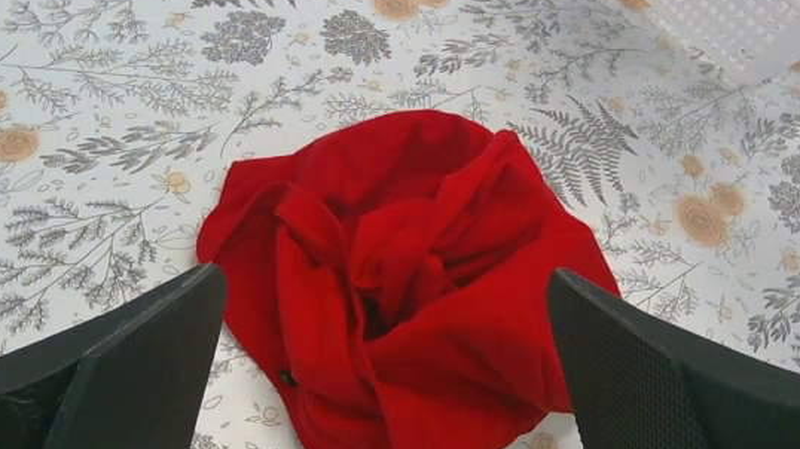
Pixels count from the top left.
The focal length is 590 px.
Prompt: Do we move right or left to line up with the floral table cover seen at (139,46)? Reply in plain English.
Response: Left, judging by the image.

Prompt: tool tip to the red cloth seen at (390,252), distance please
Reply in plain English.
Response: Roughly 0.126 meters.

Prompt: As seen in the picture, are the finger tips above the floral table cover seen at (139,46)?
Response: No.

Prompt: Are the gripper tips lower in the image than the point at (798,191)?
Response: Yes.

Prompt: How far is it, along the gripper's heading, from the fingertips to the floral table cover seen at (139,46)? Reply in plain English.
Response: About 0.287 meters.

